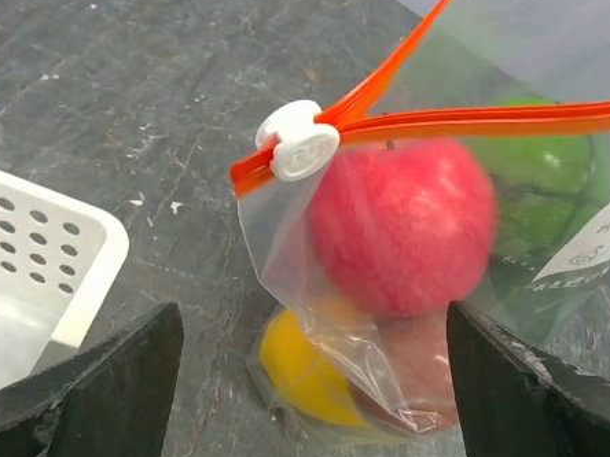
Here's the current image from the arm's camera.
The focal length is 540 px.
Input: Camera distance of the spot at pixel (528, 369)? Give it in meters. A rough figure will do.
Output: Looks like 0.09 m.
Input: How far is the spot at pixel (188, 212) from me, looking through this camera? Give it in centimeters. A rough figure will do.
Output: Roughly 36 cm from the viewpoint.
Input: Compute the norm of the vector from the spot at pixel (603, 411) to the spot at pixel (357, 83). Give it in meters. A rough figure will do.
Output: Roughly 0.50 m in a straight line.
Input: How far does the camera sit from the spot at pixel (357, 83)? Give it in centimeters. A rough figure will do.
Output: Its depth is about 55 cm.
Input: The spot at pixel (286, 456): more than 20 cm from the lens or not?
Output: yes
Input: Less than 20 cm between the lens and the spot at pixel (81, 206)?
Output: no
